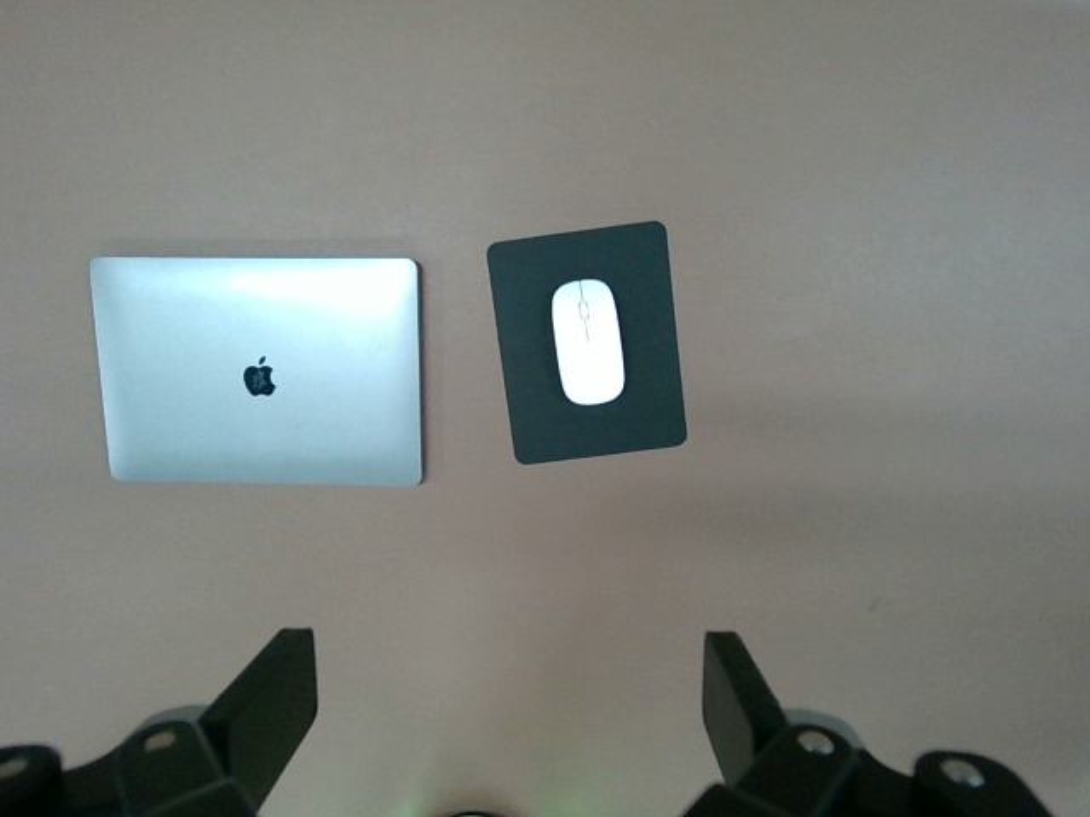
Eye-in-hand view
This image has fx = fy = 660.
Would making a life-size cutout of the mouse as large as the silver laptop really is require scaling it up?
1) no
2) yes
2
If something is placed just right of the mouse in the picture, is it on the side of the mouse that faces the silver laptop?
1) yes
2) no
2
Would pulling the silver laptop toward the mouse mean dragging it to the right in the image?
1) yes
2) no
1
A slot cut to match the width of the silver laptop is used for the mouse. Is the slot too narrow or too wide for it?
1) too wide
2) too narrow
1
